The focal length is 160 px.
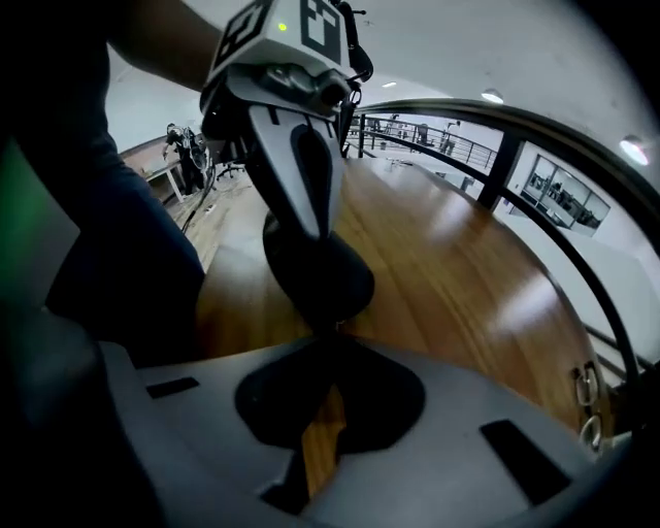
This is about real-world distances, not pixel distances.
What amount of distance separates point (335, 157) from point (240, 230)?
0.641ft

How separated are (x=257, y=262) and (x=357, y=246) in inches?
5.16

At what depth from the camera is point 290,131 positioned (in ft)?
0.270

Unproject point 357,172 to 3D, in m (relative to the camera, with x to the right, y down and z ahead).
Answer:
(0.066, -0.251, 0.416)

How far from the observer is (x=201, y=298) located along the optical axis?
0.147 meters

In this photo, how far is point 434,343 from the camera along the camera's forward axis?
0.381ft

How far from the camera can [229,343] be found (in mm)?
118

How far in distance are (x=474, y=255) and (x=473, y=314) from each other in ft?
0.357

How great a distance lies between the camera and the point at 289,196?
3.45 inches

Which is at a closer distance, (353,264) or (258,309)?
(353,264)

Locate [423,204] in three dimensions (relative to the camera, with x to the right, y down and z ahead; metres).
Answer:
(0.185, -0.113, 0.288)

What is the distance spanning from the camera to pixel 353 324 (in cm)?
13.3

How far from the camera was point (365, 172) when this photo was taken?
419mm

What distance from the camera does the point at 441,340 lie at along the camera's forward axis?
0.117m

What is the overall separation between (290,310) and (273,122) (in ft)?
0.496

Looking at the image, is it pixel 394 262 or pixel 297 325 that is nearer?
pixel 297 325

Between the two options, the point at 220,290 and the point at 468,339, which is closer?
the point at 468,339
